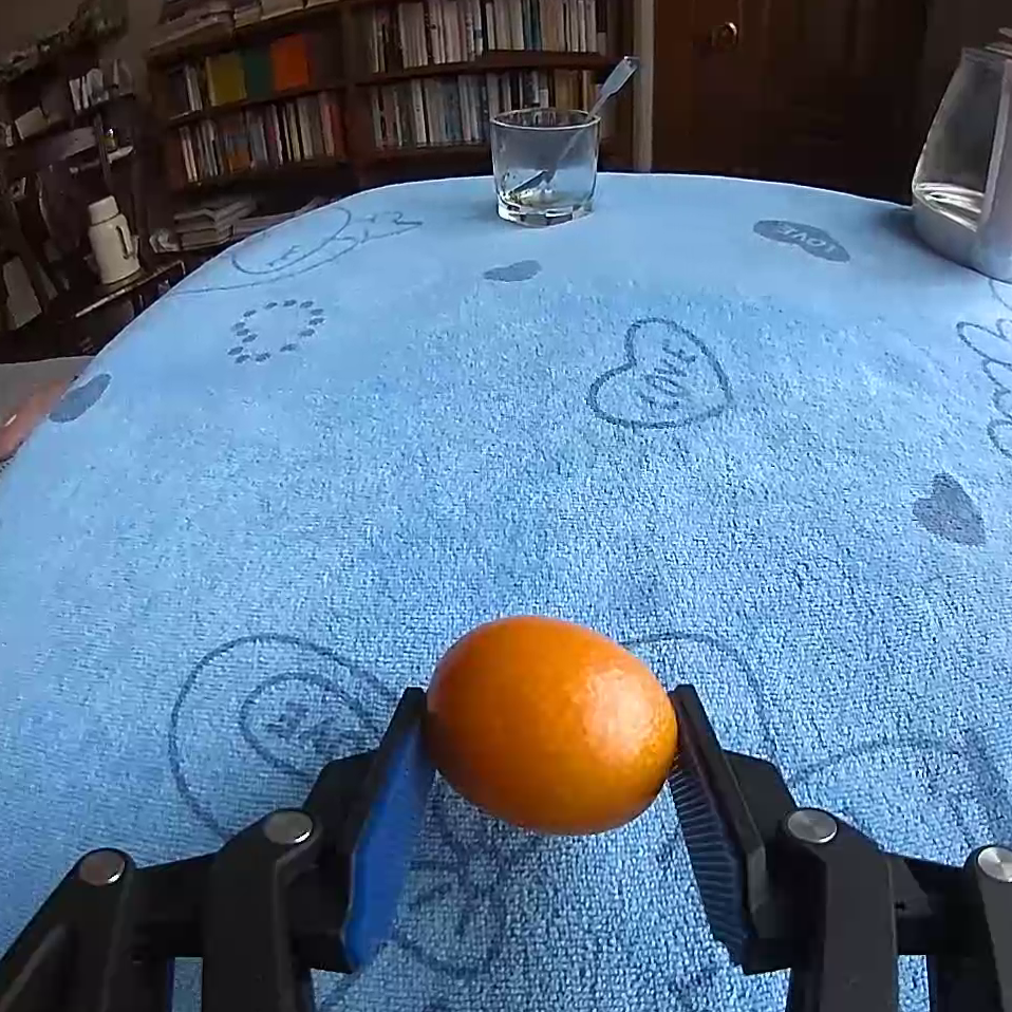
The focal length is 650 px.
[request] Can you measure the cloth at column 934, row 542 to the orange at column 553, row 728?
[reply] Approximately 6.3 inches
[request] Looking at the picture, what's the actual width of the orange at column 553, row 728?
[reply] Approximately 1.6 inches
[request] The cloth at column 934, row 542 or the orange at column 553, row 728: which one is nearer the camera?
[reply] The orange
